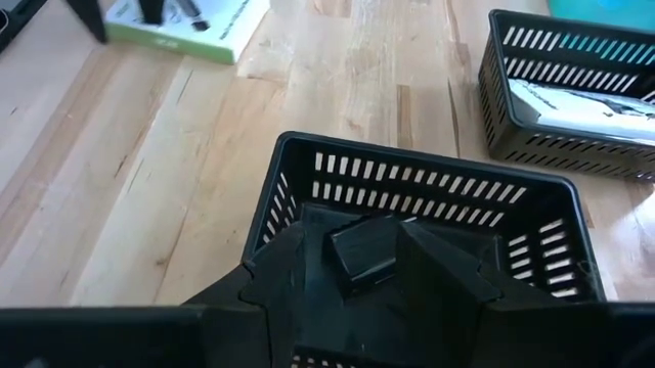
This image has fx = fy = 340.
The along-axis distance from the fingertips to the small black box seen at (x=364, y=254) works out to 0.051m.
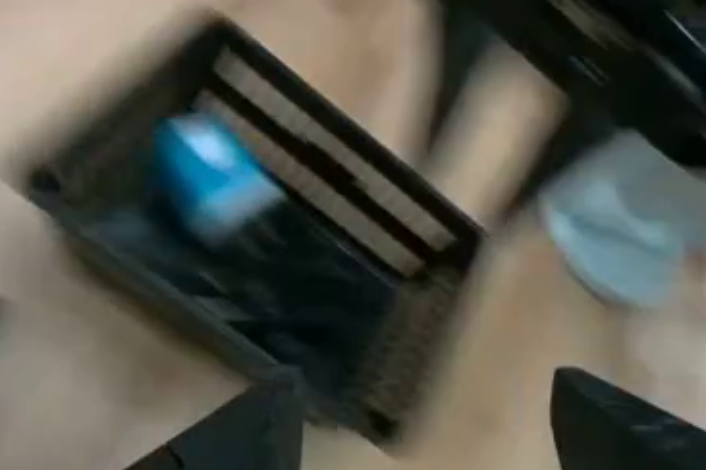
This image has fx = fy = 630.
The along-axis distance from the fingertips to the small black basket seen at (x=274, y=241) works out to 0.152m.
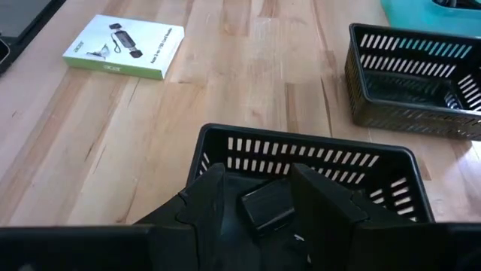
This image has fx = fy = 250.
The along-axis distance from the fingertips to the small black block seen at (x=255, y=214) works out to 0.046m.
